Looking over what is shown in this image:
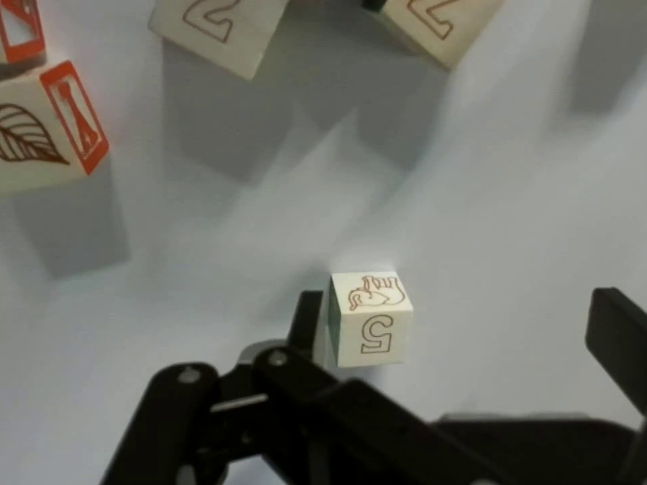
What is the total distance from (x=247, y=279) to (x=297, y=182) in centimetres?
5.0

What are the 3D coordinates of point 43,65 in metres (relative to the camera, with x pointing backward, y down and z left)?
(-0.169, -0.057, 0.090)

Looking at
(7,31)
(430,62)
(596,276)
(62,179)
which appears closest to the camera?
(7,31)

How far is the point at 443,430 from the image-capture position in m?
0.09

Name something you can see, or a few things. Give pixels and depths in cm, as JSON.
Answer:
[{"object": "leaf block", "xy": [6, 135], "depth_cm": 14.7}]

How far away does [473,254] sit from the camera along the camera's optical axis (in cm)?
22.5

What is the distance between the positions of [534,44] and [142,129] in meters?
0.15

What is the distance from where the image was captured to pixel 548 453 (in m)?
0.08

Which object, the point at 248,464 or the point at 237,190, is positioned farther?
the point at 248,464

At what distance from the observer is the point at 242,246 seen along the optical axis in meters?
0.21

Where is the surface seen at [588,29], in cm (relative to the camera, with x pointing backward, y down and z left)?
(-18.2, -8.2, -10.1)

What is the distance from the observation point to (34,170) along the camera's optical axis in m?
0.15

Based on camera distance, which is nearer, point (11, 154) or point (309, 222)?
point (11, 154)

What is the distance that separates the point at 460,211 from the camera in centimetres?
21.3

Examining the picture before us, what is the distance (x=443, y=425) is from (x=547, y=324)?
0.18m

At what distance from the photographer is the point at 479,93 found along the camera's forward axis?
0.19 meters

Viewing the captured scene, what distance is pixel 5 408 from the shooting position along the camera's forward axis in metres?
0.24

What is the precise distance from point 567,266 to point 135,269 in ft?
0.65
